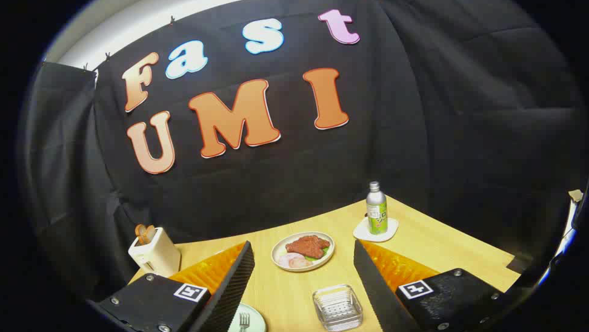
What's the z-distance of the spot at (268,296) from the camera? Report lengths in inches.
Somewhere near 15.4 in.
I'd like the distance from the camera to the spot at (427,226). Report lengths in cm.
Looks like 48.2 cm.
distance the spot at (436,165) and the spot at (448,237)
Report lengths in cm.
Estimated: 59.5 cm.
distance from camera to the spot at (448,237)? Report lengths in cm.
Roughly 39.2 cm from the viewpoint.
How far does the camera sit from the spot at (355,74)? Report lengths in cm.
Close to 80.9 cm.
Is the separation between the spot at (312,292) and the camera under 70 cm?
yes
